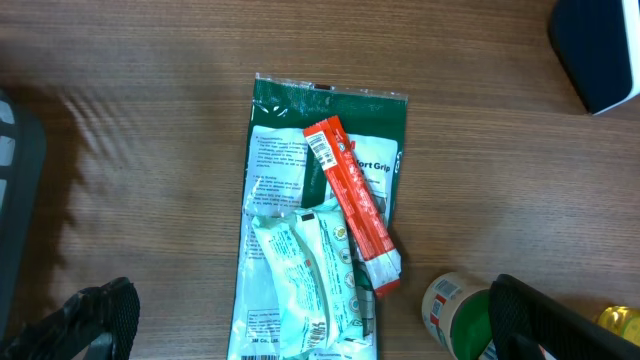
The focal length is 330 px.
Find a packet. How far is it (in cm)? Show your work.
Pixel: (303, 241)
Endpoints: (275, 285), (352, 269)
Size in the image = √((352 − 275)² + (285 − 269)²) = 79 px
True size ≈ 6.2 cm
Distance = focal length × true size / size in the image = 330 × 6.2 / 79 = 25.9 cm
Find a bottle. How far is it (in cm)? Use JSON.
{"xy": [618, 319], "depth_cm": 30.5}
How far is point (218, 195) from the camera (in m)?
0.29
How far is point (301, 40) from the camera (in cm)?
30.2
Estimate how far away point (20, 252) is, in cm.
27.4
